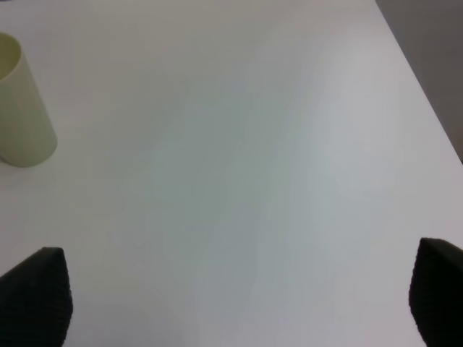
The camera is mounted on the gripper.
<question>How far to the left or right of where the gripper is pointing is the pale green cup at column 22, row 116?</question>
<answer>17.7 cm to the left.</answer>
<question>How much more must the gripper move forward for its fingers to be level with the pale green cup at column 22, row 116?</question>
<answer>Roughly 28.1 cm.</answer>
